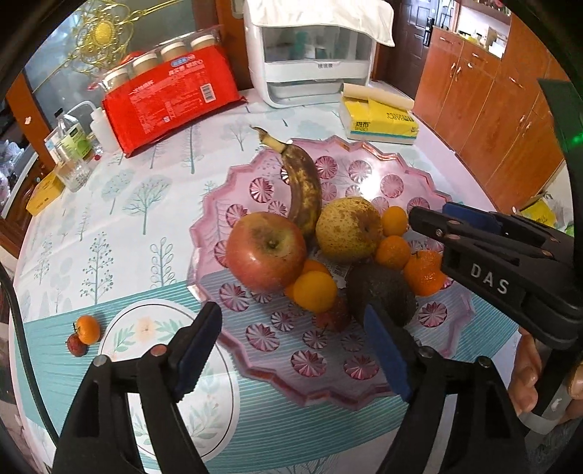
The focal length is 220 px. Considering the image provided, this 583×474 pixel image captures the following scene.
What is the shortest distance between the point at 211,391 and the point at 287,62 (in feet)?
1.646

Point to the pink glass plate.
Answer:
(368, 171)

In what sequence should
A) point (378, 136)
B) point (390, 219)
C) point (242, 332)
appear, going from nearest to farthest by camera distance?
point (242, 332) → point (390, 219) → point (378, 136)

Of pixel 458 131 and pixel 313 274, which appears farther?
pixel 458 131

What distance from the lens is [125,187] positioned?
323 millimetres

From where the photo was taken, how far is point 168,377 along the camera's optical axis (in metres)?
0.062

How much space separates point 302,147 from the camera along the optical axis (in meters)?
0.246

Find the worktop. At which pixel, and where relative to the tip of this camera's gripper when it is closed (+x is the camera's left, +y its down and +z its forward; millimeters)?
(128, 204), offset (272, -106, 169)

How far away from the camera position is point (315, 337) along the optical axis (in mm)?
183

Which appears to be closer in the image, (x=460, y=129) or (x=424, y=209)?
(x=424, y=209)

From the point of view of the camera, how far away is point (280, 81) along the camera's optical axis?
340 millimetres

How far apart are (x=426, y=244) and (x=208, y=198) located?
9.22 inches

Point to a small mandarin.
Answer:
(87, 329)

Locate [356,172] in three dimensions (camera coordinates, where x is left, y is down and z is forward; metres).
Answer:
(-0.081, -0.091, 0.257)

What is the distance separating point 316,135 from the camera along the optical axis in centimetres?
36.1

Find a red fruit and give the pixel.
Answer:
(77, 345)

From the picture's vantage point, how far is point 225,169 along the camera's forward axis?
324 millimetres

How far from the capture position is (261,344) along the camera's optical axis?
15.8 centimetres

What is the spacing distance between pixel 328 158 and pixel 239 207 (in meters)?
0.122

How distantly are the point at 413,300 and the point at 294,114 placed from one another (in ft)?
1.330

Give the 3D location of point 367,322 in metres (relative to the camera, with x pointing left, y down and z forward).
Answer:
(-0.040, 0.039, 0.108)
